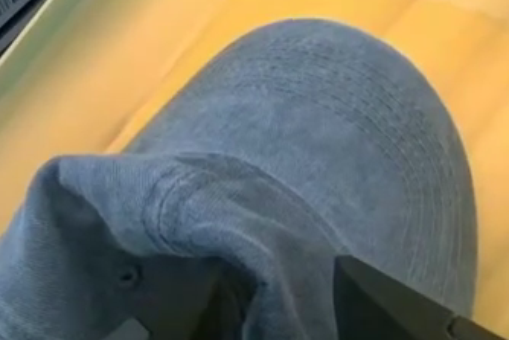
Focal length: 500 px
how far to strafe and how far to raise or lower to aim at the grey hat seen at (323,130)
Options: right 0.014 m / down 0.026 m | right 0.014 m / up 0.026 m

right 0.014 m / up 0.026 m

In the direction the gripper is pointing, how far off is the grey hat seen at (323,130)?
Options: 0.037 m | 0.059 m | 0.094 m

0.037 m

